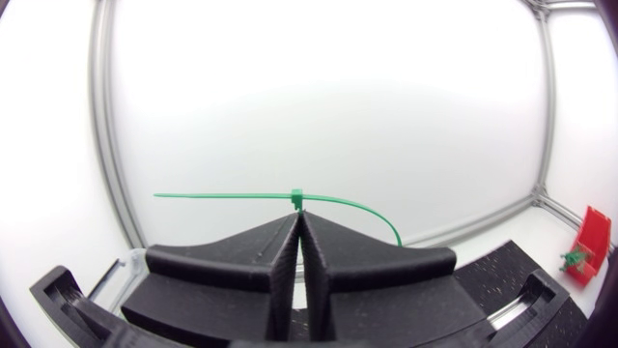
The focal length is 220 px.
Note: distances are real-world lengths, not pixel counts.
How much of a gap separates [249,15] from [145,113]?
0.921ft

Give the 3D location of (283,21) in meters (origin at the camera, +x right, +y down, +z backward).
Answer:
(-0.029, -0.241, -0.335)

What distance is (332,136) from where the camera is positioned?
397 mm

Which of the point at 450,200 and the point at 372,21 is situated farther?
the point at 450,200

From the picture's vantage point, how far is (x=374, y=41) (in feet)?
1.151

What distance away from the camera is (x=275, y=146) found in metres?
0.396

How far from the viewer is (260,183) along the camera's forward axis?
412 mm

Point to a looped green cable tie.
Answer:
(296, 197)

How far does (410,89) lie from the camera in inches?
14.93

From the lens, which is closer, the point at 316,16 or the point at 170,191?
the point at 316,16

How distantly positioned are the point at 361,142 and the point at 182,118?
13.53 inches

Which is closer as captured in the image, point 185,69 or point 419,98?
point 185,69

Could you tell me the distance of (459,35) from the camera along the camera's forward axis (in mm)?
346

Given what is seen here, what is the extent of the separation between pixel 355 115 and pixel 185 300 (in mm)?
392

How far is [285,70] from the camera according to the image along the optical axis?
36.0 cm

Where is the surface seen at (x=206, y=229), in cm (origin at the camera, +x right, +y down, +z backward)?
(-20.5, 15.8, -43.1)

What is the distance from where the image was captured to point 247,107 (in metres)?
0.374

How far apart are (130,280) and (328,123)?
45.6 centimetres
